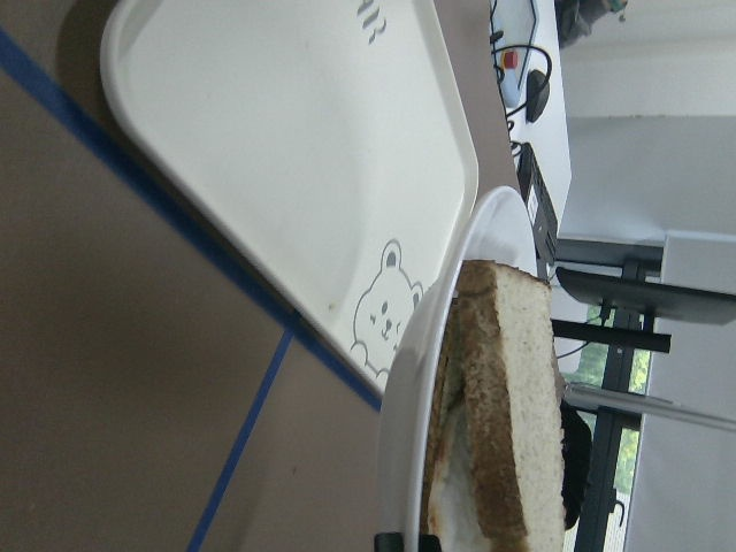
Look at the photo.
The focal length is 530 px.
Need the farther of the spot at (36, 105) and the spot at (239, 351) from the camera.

The spot at (239, 351) is further.

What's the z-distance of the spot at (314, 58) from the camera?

Roughly 316 millimetres.

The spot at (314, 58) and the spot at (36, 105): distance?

Close to 170 millimetres.

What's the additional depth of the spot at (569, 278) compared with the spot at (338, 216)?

About 636 millimetres.

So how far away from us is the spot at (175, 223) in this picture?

I'd say 245 millimetres.

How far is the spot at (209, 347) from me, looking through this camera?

Its depth is about 274 millimetres.

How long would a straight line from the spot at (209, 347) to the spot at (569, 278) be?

It comes to 855 millimetres.

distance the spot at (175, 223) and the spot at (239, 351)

My estimate is 84 millimetres.

